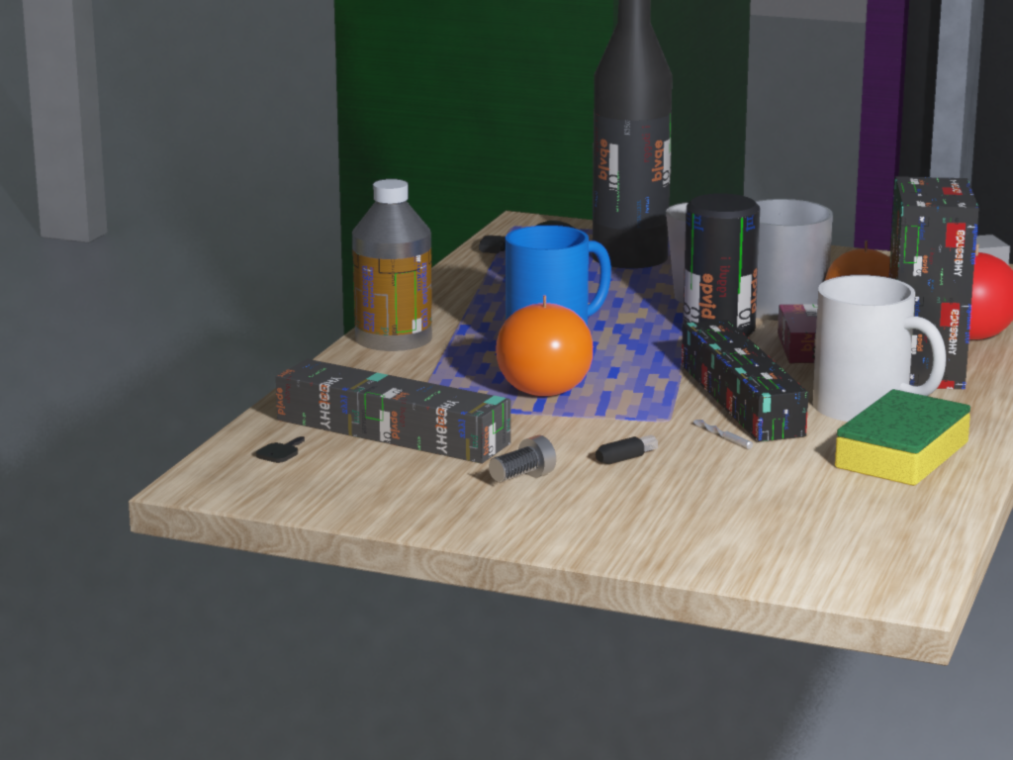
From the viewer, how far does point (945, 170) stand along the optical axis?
10.581 ft

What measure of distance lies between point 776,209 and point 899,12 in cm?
118.9

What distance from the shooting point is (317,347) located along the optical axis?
4009 millimetres

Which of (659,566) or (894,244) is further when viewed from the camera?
(894,244)

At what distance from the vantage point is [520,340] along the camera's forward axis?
189.3cm

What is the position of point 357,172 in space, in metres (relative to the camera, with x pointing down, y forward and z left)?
(-0.337, 3.705, 0.242)

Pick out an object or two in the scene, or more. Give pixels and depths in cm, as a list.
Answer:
- can [721,260]: 202.3 cm
- bolt [525,459]: 175.2 cm

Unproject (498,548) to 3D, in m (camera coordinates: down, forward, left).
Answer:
(0.122, 1.649, 0.006)

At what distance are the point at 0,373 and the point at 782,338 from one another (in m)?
2.154

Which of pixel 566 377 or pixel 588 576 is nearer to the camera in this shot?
pixel 588 576

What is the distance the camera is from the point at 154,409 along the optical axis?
12.261 ft

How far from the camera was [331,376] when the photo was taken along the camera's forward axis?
6.121 ft

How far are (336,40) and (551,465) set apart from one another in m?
1.996

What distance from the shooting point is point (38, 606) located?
3.066 metres

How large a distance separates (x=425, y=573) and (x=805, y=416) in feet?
1.195

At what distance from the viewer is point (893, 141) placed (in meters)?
3.316

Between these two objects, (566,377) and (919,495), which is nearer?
(919,495)

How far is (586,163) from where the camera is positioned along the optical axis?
3558 mm
